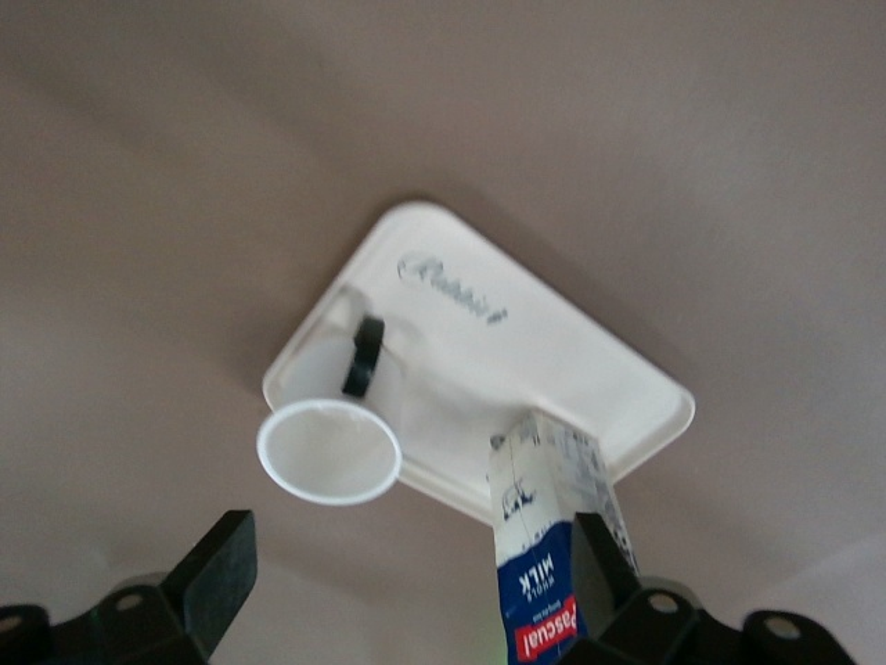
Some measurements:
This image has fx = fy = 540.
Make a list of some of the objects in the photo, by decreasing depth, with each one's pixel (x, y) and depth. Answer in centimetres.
white plastic tray: [479, 342], 41.0 cm
white mug: [302, 434], 39.5 cm
milk carton: [546, 471], 39.4 cm

